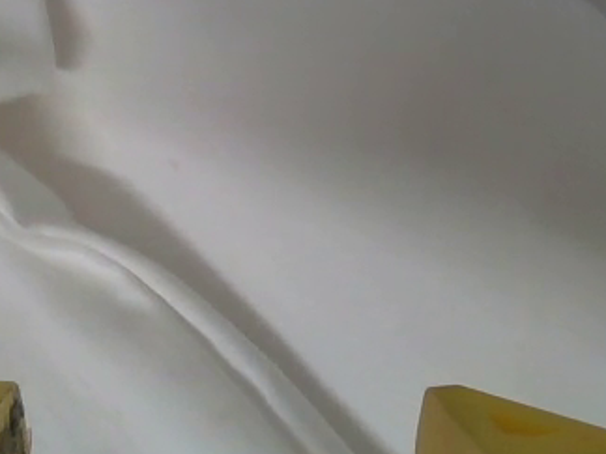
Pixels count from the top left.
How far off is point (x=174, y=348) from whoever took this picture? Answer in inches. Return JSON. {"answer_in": 6.9}
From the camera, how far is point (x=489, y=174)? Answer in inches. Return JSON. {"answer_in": 5.8}
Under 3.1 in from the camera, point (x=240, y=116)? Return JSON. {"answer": false}
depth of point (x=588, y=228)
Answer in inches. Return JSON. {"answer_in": 5.6}
